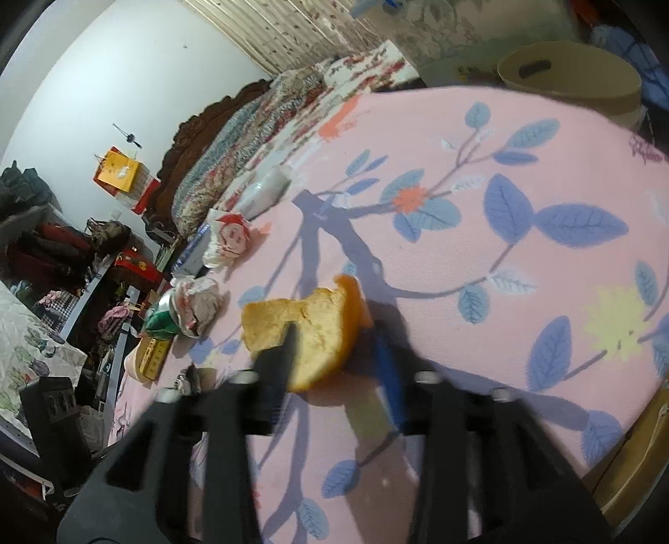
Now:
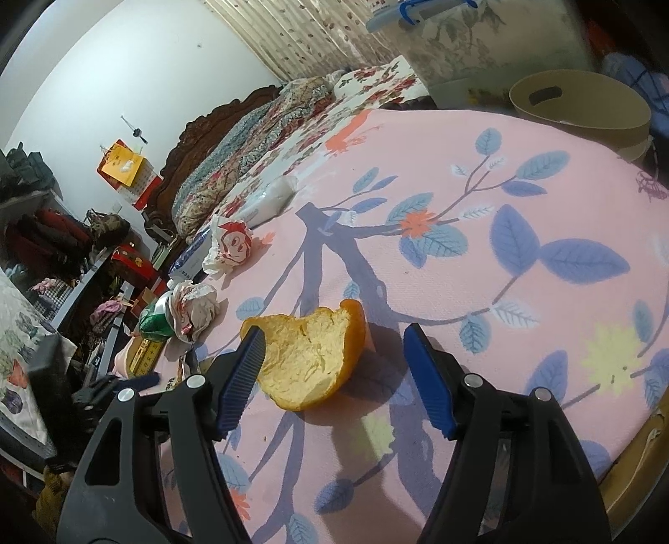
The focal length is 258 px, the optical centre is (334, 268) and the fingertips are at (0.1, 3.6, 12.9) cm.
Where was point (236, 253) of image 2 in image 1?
[235, 244]
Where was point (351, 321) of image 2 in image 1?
[348, 298]
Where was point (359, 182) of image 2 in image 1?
[352, 165]
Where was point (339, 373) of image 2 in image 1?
[339, 352]
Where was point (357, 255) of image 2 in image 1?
[353, 236]
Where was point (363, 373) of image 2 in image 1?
[363, 350]
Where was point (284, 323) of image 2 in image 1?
[285, 307]
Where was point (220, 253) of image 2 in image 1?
[220, 246]
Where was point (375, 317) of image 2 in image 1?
[372, 294]
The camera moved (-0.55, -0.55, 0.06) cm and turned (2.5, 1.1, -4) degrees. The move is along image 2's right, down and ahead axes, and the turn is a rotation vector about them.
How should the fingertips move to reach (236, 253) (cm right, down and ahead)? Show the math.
Same point in image 1: (235, 244)
Lens distortion: small
With the camera's turn undone = (235, 244) rotated by (-2.5, -1.1, 4) degrees = (231, 248)
Shift in x = 231 - 236 = -5 px, too small to triangulate
Depth by eye ≈ 29.0 cm
Right of the camera ≈ -11.6 cm
Down from the camera ≈ -1.8 cm
From the fingertips = (right, down, depth) - fingertips = (-11.6, -1.8, 29.0) - (0.1, 3.6, 12.9) = (-11.7, -5.4, 16.1) cm
Between the fingers? no
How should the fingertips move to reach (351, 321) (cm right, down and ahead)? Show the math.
Same point in image 1: (348, 298)
Lens distortion: small
With the camera's turn undone = (348, 298) rotated by (-2.5, -1.1, 4) degrees = (341, 310)
Shift in y = 310 - 321 = -11 px
Pixels from centre = 310 - 268 = 42 px
Depth = (focal length · move down - pixels from centre · move ahead) / shift = (258 · (-0.55) - 42 · 0.06) / (-11) = (-141.9 - 2.52) / (-11) = -144.42 / (-11) = 13.1 cm
Right of the camera = (x - centre x) · depth / focal length = (351 - 334) · 13.1 / 258 = 0.9 cm
Down from the camera = (y - centre y) · depth / focal length = (321 - 268) · 13.1 / 258 = 2.7 cm
From the fingertips = (right, down, depth) - fingertips = (0.9, 2.7, 13.1) - (0.1, 3.6, 12.9) = (0.8, -0.9, 0.2) cm
Between the fingers? maybe
